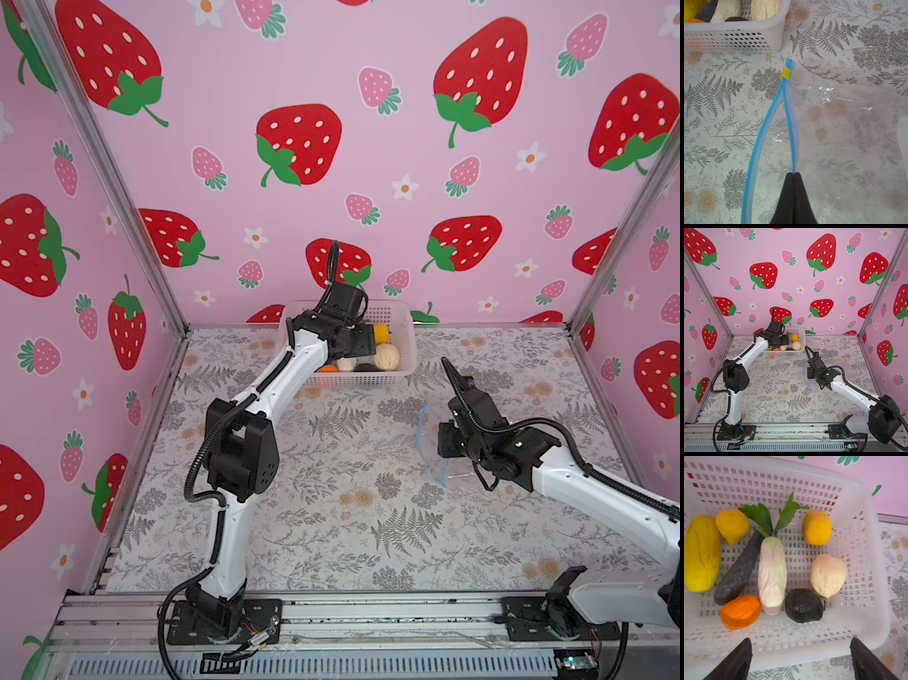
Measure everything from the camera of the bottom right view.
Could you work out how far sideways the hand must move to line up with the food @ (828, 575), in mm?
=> Right 49 mm.
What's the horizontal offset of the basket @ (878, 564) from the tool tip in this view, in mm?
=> Right 124 mm.
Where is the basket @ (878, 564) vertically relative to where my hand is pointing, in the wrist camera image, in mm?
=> Up 10 mm.
